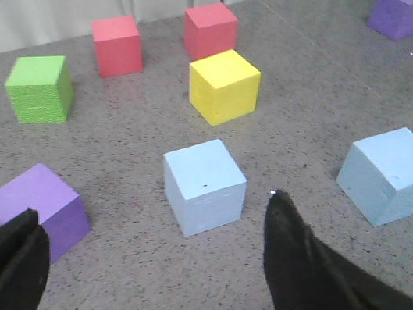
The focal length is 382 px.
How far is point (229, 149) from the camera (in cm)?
44.4
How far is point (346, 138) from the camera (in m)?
0.447
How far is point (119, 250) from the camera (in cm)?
36.1
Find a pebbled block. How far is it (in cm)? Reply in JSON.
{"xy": [382, 174], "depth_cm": 33.5}
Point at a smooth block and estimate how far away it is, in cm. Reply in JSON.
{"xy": [205, 186], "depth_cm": 33.3}
